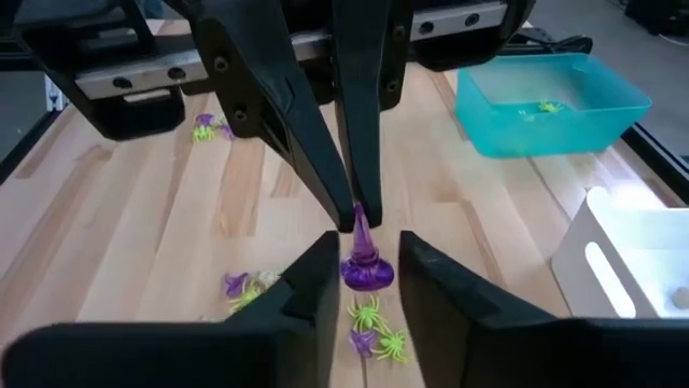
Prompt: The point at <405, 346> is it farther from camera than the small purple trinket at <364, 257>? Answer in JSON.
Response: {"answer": true}

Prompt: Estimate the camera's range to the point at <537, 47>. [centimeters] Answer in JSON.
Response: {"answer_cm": 56.6}

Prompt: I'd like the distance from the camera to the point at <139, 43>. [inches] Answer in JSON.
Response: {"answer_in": 5.0}

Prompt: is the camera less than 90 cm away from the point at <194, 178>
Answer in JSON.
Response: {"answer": true}

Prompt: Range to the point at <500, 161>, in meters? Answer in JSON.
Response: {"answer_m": 0.405}

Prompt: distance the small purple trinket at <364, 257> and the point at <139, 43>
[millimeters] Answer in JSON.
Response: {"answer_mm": 112}

